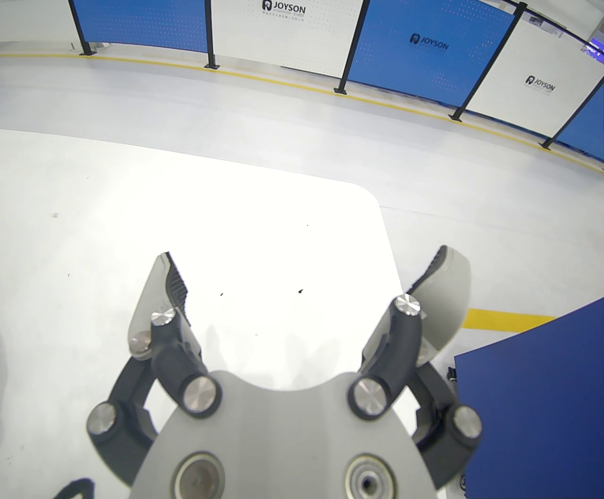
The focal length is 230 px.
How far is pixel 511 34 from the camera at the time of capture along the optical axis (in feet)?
6.295

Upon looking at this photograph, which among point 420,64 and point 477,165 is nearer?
point 477,165

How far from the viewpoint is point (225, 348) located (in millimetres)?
225

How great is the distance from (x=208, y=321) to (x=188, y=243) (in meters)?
0.111

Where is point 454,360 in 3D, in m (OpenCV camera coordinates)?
(0.701, 0.500, 0.911)

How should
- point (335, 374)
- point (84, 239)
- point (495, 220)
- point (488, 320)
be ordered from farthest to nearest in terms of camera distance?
point (495, 220) → point (488, 320) → point (84, 239) → point (335, 374)

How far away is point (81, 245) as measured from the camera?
0.890 ft

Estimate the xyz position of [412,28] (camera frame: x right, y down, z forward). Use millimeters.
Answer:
(1198, -2085, 2001)

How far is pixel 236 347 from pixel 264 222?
175 millimetres

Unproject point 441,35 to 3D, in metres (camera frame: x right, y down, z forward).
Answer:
(1.511, -2.059, 2.012)

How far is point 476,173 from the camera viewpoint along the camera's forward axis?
74.00 inches

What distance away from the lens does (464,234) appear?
138.3 cm

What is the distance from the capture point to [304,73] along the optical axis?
7.932ft

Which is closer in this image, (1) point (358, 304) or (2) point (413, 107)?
(1) point (358, 304)

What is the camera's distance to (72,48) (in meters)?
2.168

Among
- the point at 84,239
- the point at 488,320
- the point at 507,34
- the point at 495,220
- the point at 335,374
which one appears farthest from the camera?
the point at 507,34

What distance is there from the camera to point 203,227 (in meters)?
0.316

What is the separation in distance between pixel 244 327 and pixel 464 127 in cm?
337.2

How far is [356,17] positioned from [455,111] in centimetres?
161.3

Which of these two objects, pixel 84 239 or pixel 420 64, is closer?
pixel 84 239

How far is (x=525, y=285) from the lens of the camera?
1.220m

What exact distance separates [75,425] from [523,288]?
1.858 metres

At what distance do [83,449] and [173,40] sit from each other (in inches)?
125.46
